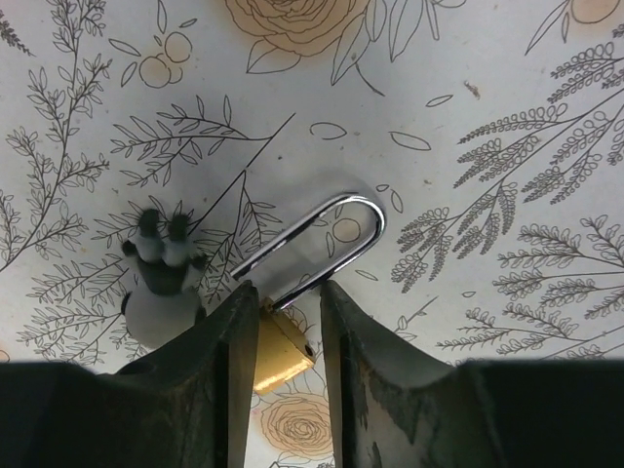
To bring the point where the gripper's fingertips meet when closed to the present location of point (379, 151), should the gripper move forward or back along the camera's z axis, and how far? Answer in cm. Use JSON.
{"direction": "back", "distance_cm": 2.0}

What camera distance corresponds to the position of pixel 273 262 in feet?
0.49

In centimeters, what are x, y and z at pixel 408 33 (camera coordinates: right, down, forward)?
(2.6, -5.4, 11.5)

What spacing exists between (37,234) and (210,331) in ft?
0.33

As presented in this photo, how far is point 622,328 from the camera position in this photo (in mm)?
150

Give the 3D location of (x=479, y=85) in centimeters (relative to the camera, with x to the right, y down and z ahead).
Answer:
(4.6, -4.1, 11.9)

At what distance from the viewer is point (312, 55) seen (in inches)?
4.68

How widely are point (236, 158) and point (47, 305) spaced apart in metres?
0.10

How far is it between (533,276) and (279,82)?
0.342ft

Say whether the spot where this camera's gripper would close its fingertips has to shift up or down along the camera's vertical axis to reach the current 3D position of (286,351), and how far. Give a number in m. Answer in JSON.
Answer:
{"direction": "down", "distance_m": 0.022}

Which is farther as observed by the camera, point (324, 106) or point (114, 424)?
point (324, 106)

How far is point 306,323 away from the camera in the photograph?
15.9 cm

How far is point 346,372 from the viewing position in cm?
8.5

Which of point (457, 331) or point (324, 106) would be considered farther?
point (457, 331)

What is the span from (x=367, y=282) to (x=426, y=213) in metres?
0.03

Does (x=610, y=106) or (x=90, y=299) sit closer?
(x=610, y=106)

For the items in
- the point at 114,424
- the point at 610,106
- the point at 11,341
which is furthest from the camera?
the point at 11,341

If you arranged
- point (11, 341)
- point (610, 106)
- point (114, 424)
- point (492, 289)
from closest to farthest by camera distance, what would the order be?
point (114, 424) < point (610, 106) < point (492, 289) < point (11, 341)

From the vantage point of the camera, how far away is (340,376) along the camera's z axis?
0.303ft

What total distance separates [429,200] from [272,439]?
0.13m

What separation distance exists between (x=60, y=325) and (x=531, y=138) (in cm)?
18.6

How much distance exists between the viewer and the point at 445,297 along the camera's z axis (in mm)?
150

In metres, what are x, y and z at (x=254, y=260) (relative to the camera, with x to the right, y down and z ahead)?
(-0.020, 0.009, 0.148)

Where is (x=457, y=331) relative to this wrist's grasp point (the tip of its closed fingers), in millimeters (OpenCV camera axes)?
(61, 15, 7)

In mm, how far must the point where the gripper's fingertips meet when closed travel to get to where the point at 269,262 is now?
12

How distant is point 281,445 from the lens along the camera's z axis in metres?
0.19

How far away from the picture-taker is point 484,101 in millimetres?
121
